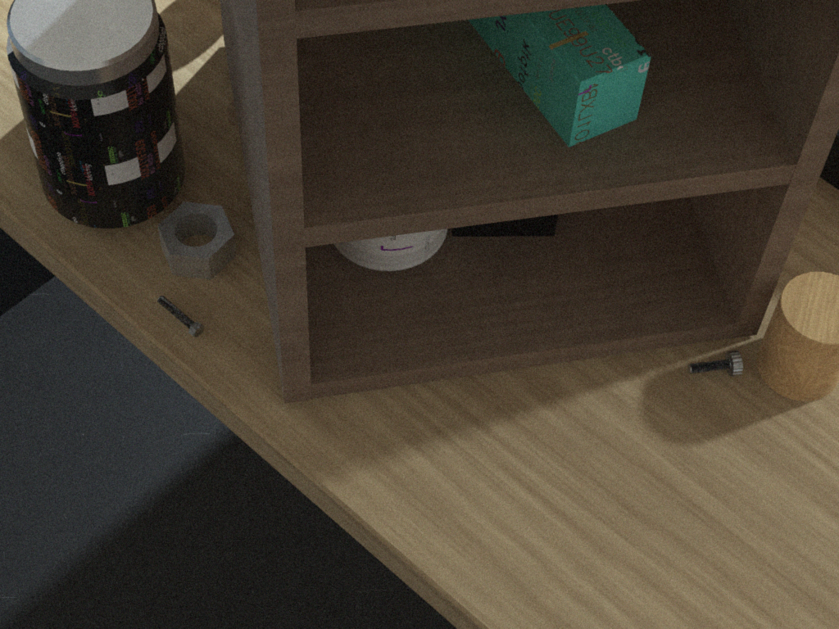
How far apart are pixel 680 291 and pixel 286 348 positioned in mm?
232

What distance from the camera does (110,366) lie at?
1.639 meters

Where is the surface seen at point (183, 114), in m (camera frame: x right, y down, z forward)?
(-0.146, -0.124, 0.936)

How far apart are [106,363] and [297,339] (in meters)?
0.917

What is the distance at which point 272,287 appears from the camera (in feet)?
2.525

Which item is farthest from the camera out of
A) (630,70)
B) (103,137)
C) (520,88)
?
(103,137)

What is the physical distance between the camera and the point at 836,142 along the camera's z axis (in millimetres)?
898

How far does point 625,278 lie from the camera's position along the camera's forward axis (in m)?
0.855

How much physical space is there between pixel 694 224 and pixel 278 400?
0.264 metres

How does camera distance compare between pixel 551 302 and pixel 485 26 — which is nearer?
pixel 485 26

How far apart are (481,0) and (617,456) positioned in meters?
0.303

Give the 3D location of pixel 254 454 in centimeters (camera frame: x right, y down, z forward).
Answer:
(-17.4, 14.7, 158.4)

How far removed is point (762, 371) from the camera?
837 millimetres

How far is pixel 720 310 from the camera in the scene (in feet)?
2.771

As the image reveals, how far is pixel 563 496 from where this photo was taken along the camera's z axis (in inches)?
31.24

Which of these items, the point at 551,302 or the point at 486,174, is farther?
the point at 551,302

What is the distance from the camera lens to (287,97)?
2.035ft
